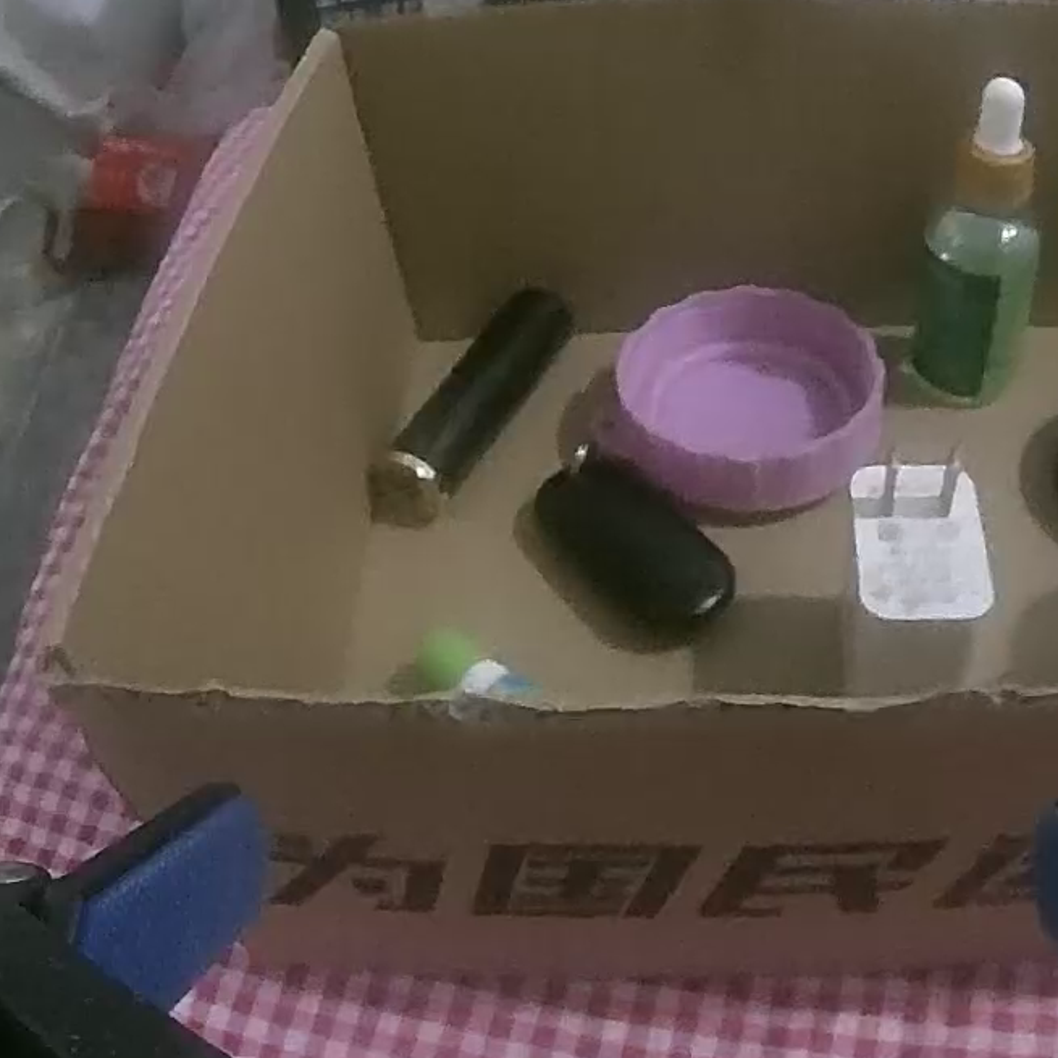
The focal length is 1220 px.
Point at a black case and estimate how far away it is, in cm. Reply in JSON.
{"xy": [632, 558], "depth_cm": 29.3}
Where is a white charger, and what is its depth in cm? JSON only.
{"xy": [918, 541], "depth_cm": 24.7}
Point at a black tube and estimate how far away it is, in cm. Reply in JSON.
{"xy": [478, 409], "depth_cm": 32.5}
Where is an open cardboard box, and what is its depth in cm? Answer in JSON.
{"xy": [890, 845], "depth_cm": 18.0}
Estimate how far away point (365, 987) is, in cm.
23.3
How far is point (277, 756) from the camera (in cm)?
16.4
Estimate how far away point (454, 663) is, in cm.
27.2
